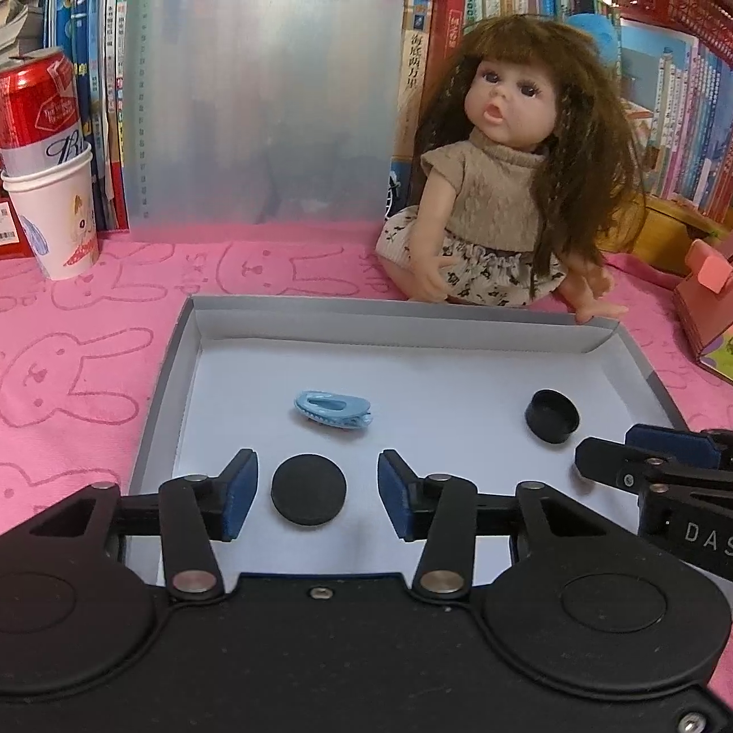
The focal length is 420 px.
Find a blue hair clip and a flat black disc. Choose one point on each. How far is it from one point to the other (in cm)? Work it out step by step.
Blue hair clip: at (333, 409), depth ≈ 20.9 cm
Flat black disc: at (309, 490), depth ≈ 18.0 cm
Gap in the image plane ≈ 3.4 cm
Depth gap = 20.9 - 18.0 = 2.9 cm
Distance = sqrt(gap in the image plane^2 + depth gap^2) = sqrt(3.4^2 + 2.9^2) = 4.5 cm
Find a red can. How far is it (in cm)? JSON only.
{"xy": [38, 106], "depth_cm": 19.3}
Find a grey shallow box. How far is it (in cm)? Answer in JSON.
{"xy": [164, 397], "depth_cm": 18.8}
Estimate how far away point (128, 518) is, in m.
0.084
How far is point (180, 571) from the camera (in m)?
0.061
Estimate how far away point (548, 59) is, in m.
0.191
